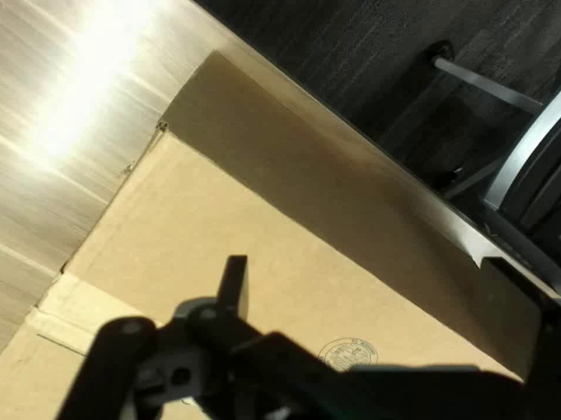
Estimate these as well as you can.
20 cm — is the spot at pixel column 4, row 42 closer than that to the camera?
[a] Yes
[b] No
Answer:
b
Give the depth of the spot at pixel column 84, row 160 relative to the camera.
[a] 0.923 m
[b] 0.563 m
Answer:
b
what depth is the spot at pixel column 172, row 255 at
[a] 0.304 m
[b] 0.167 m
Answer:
a
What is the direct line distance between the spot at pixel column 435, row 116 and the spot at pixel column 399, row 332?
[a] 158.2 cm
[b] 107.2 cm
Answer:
b
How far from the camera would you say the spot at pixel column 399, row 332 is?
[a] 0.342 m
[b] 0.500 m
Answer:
a
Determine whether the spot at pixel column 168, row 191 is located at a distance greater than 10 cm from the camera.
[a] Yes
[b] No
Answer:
a
